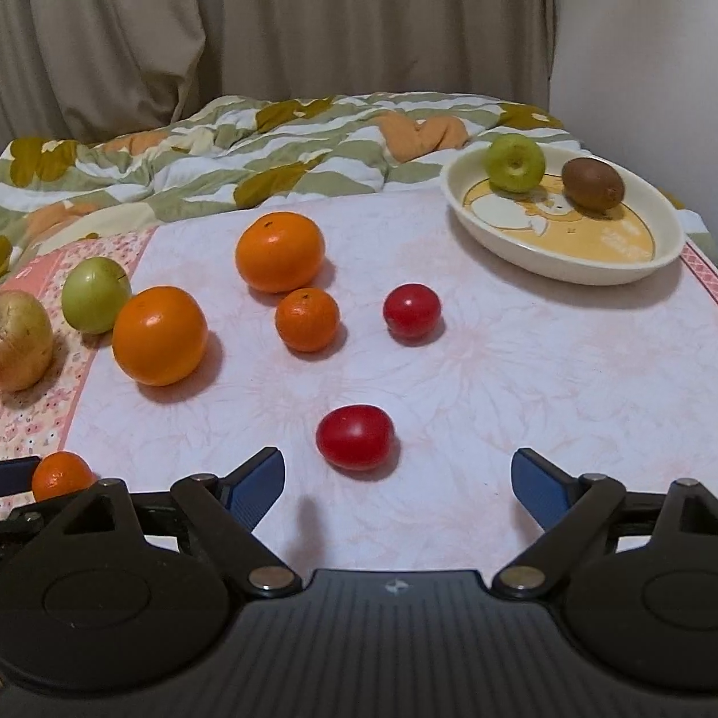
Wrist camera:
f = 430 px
With one ping from a sonar on the camera, would it pick up the echo off the red tomato located at <354, 436> after the one off the kiwi? no
Suppose the green apple gets bumped rightward in the photo. Does that move it toward the centre? no
In standard pixel coordinates, does the green apple have a smaller x-coordinate than the red tomato located at <354, 436>? no
A sideways reach starts at the kiwi and ends at the red tomato located at <354, 436>. Which image direction is that, left or right? left
After turning the picture upside down, would the red tomato located at <354, 436> end up nearer the bottom edge than the green apple? no
Gust hitting the kiwi on its centre-facing side: would it move left or right in the photo? right
